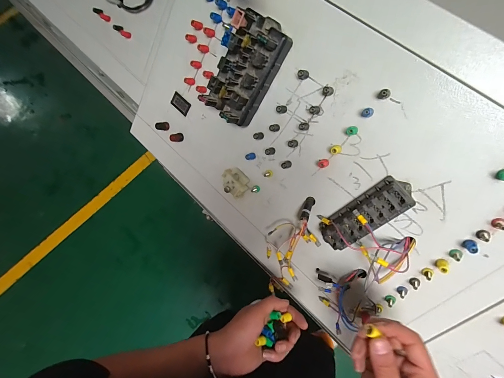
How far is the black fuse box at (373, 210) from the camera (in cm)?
38.2
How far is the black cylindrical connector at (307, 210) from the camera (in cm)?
43.0
